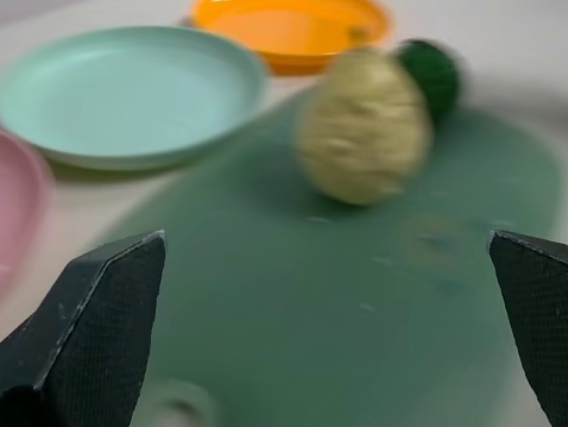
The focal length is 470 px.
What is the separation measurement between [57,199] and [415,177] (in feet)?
0.71

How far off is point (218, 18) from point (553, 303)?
462 mm

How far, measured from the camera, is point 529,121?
0.36m

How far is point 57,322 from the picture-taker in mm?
63

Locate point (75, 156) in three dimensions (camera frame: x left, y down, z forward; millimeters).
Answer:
(121, -33, 271)

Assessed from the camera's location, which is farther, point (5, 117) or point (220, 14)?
point (220, 14)

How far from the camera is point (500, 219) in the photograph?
273 mm

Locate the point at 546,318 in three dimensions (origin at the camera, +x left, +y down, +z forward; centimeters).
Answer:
(-4.5, 1.8, 8.1)

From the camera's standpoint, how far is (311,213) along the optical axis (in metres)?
0.27

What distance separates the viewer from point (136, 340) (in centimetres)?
8.2

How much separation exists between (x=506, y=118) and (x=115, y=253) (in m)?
0.35

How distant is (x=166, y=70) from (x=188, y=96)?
1.73 inches

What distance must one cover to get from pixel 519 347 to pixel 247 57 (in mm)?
329

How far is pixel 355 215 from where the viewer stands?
10.58 inches

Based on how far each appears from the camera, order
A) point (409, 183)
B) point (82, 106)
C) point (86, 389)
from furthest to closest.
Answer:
point (82, 106), point (409, 183), point (86, 389)

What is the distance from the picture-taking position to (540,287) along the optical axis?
8.2 centimetres

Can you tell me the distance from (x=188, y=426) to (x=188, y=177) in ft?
0.50

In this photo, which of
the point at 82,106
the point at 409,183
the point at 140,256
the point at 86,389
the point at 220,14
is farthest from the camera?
the point at 220,14

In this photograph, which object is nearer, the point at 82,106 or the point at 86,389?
the point at 86,389

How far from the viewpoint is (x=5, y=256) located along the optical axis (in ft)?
0.76

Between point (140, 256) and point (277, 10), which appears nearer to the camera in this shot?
point (140, 256)

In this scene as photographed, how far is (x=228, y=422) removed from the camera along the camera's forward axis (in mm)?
182

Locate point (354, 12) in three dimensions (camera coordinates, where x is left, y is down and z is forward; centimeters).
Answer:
(-7.5, -21.3, 49.2)
